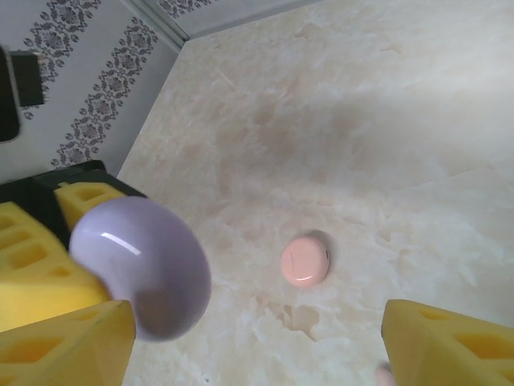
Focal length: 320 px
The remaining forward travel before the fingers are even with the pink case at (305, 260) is 17 centimeters.
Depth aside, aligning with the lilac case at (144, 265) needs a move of 3 centimeters left and 2 centimeters up.
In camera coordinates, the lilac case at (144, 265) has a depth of 9 centimeters.
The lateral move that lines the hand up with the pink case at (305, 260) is 5 centimeters right.
